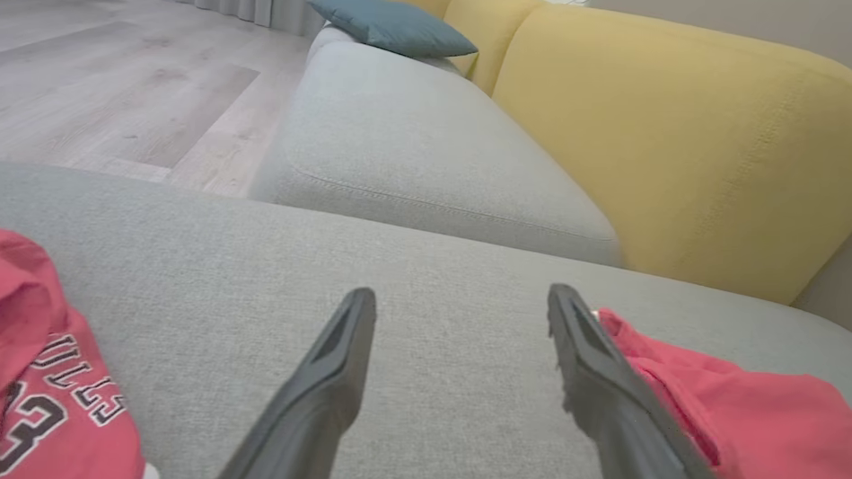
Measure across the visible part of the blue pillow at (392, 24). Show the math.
Real size ≈ 65.7 cm
Endpoints: (309, 0), (477, 50)
Size in pixels = √((477 - 309)² + (50 - 0)²) = 175 px
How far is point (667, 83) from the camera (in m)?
0.745
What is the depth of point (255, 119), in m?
1.537
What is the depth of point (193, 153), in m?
1.182
